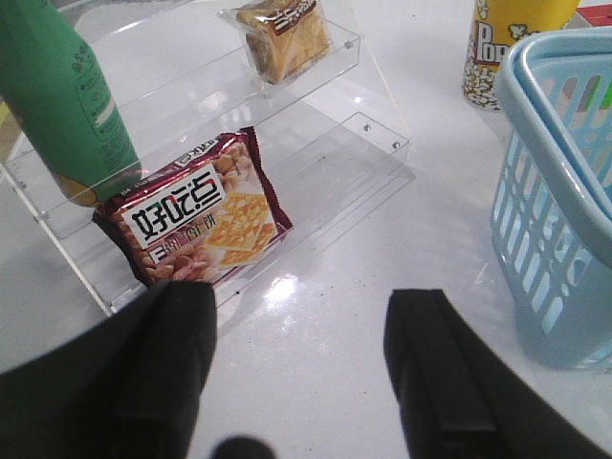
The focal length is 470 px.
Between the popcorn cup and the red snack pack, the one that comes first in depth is the red snack pack.
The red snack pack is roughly 13.7 cm across.
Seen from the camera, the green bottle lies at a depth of 30.3 cm.
